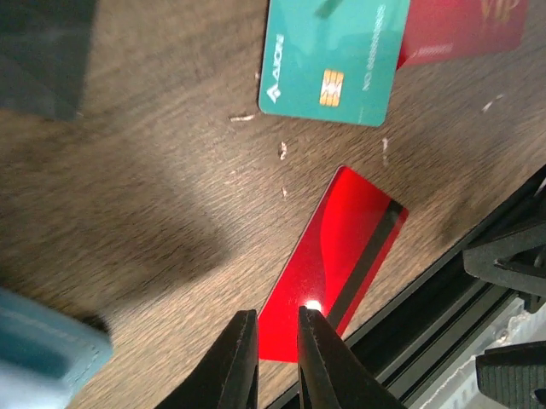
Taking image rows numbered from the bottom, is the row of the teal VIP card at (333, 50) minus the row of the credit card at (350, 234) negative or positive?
positive
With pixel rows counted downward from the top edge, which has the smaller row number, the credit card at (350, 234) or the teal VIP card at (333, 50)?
the teal VIP card
